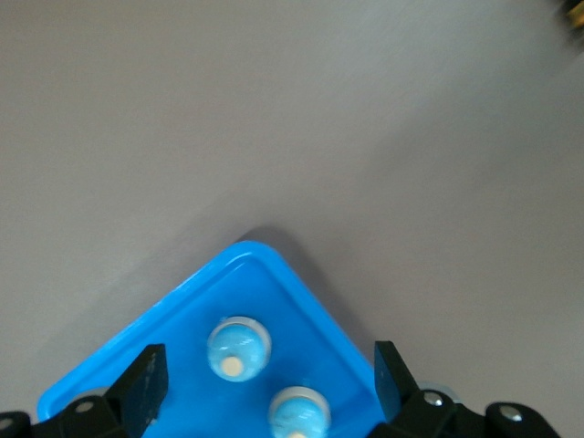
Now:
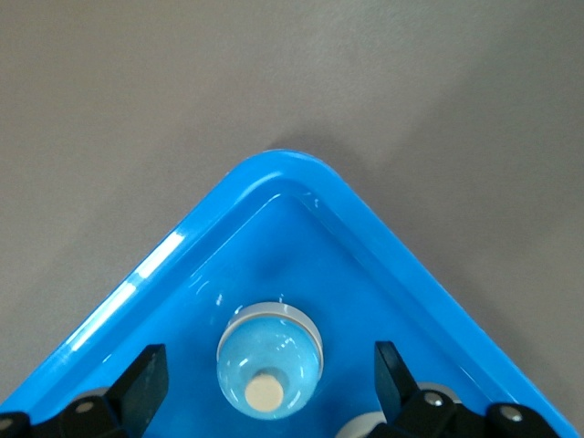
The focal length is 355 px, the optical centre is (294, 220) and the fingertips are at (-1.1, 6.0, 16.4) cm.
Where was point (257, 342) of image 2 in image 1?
[230, 338]
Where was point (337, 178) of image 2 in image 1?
[280, 260]
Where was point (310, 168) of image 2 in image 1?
[266, 254]
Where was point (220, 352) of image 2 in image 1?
[210, 341]
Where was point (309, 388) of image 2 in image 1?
[258, 367]
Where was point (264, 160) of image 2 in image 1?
[243, 245]
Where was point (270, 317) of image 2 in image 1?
[240, 325]
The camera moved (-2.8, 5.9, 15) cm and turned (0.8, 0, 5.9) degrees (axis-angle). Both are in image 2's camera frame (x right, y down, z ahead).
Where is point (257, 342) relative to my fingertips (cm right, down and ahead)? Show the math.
Same point in image 1: (230, 338)
Lens distortion: small, but there's too little parallax to triangulate reliably
Depth: about 17.1 cm
Right of the camera = (x - centre x) * depth / focal length = (257 - 294) * 17.1 / 355 = -1.8 cm
Down from the camera = (y - centre y) * depth / focal length = (342 - 220) * 17.1 / 355 = 5.9 cm
Offset = (right, down, depth) - fingertips = (-1.8, 5.9, 17.1) - (-1.1, 6.0, 16.4) = (-0.7, -0.1, 0.7) cm
Between the fingers? maybe
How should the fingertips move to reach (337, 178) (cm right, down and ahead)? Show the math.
Same point in image 1: (280, 260)
Lens distortion: small
Corrected for the turn = (280, 260) rotated by (-0.8, 0, -5.9) degrees = (284, 266)
Shift in y = 266 - 178 = 88 px
Pixels from centre = 266 - 220 = 46 px
Depth = (focal length * move down - pixels from centre * move ahead) / shift = (355 * 5.9 - 46 * 15) / 88 = (2094.5 - 690) / 88 = 1404.5 / 88 = 16.0 cm
Right of the camera = (x - centre x) * depth / focal length = (337 - 294) * 16.0 / 355 = 1.9 cm
Down from the camera = (y - centre y) * depth / focal length = (178 - 220) * 16.0 / 355 = -1.9 cm
Offset = (right, down, depth) - fingertips = (1.9, -1.9, 16.0) - (-1.1, 6.0, 16.4) = (3.0, -7.9, -0.4) cm
Between the fingers? no
